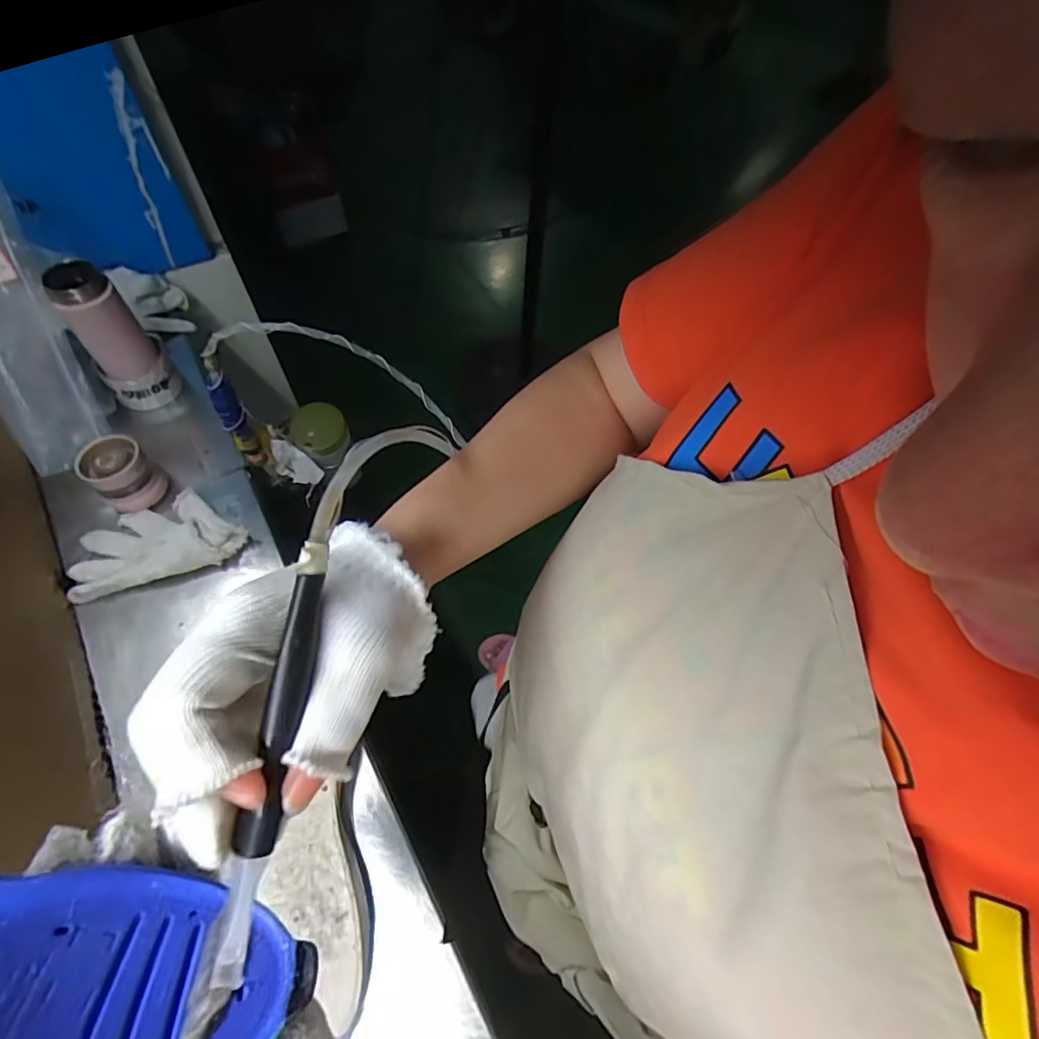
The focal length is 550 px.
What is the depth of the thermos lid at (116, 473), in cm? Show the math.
Opposite edges: (91, 441), (155, 506)
Physical span ≈ 10.7 cm
Apparent span = √((155 - 91)² + (506 - 441)²) = 91 px
Distance from the camera = focal length × physical span / apparent span = 550 × 10.7 / 91 = 64.7 cm
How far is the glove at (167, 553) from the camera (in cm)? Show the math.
Opposite edges: (66, 576), (242, 527)
Physical span ≈ 20.9 cm
Apparent span = √((242 - 66)² + (576 - 527)²) = 183 px
Distance from the camera = focal length × physical span / apparent span = 550 × 20.9 / 183 = 62.8 cm
